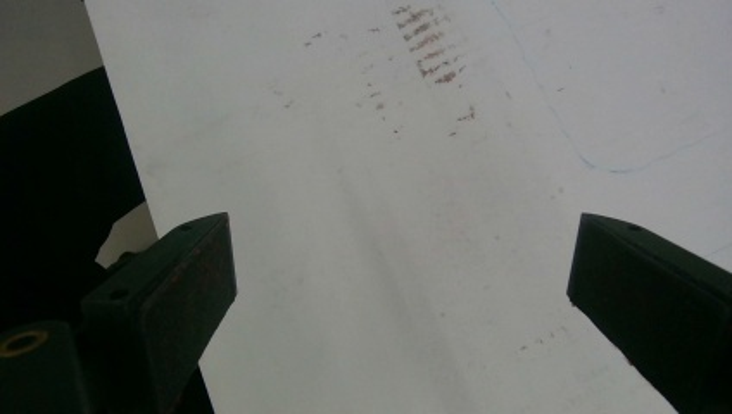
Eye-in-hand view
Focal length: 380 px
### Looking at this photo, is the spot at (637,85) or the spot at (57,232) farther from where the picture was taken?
spot at (57,232)

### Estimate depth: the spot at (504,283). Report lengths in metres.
0.255

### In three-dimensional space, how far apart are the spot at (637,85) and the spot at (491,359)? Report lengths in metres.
0.227

